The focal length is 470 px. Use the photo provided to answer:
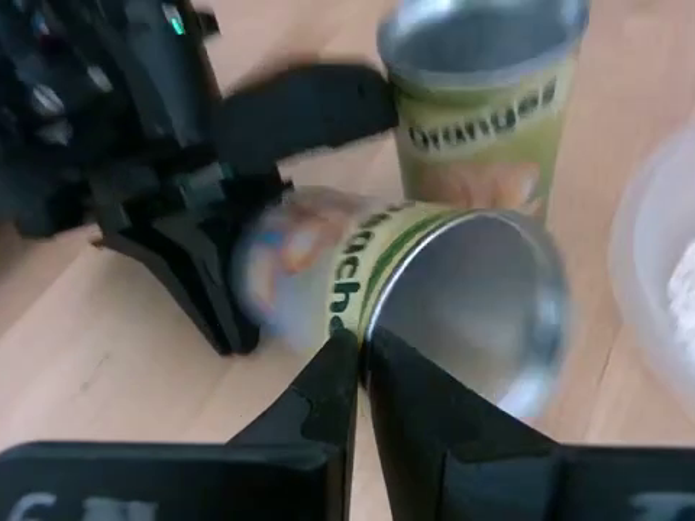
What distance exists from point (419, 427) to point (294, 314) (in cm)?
7.2

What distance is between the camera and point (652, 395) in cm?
17.6

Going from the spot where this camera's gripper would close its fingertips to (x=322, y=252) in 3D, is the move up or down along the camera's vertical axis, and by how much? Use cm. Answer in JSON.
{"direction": "up", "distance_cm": 2.2}

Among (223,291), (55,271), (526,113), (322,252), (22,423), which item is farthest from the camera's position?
(55,271)

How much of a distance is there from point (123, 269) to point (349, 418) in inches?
9.33

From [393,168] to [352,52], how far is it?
0.124 m

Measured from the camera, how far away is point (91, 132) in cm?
14.0

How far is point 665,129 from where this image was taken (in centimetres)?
24.4

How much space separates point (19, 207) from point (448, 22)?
156 millimetres

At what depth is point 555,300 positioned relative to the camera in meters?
0.137

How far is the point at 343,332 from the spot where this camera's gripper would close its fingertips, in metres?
0.008

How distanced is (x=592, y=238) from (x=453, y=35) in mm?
111

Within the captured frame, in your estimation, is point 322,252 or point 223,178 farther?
point 223,178

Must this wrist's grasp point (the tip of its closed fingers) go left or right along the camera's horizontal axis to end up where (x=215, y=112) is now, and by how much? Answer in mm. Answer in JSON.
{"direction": "left", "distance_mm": 44}

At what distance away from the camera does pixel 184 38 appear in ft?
0.575

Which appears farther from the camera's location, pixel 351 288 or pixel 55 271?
pixel 55 271

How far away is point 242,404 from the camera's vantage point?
20.3 centimetres

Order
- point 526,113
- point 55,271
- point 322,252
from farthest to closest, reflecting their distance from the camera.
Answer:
point 55,271, point 526,113, point 322,252

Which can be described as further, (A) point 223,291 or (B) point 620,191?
(B) point 620,191

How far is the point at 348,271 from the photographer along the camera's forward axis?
0.120 m

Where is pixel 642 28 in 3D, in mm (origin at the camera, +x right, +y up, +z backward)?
(175, 138, -290)

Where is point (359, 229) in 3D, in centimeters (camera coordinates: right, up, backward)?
(0.3, 0.8, -12.8)

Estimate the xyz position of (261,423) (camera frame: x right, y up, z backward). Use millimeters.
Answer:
(-12, -22, -64)

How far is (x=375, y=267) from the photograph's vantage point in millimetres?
113

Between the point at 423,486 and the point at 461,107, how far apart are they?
124 millimetres

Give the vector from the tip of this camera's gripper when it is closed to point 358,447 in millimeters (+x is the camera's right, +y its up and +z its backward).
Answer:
(2, -53, -73)

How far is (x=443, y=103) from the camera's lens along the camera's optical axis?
0.512 feet
